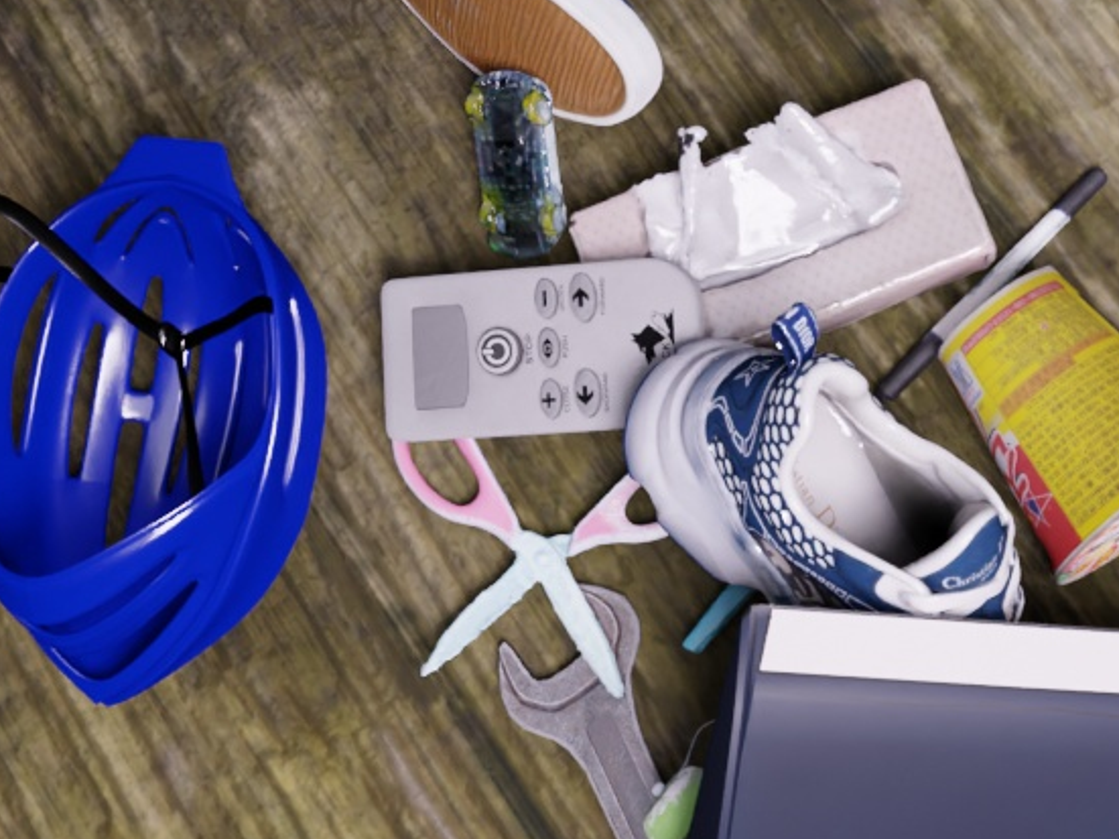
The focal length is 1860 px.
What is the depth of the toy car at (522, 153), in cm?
87.0
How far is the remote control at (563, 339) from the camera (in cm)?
82.9
